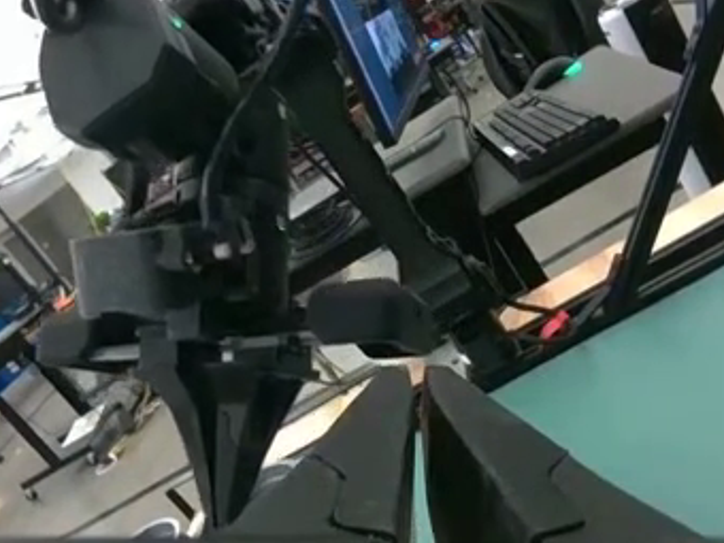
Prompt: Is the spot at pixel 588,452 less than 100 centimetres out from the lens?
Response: yes

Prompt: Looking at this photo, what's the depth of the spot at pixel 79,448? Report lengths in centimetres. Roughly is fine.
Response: about 409 centimetres

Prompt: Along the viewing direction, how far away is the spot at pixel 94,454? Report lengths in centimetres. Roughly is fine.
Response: about 411 centimetres

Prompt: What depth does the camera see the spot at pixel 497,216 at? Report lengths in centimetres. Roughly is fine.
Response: about 107 centimetres

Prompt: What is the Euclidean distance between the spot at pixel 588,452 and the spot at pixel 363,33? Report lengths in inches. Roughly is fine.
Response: about 26 inches

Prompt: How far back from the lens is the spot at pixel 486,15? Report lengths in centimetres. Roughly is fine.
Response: about 346 centimetres

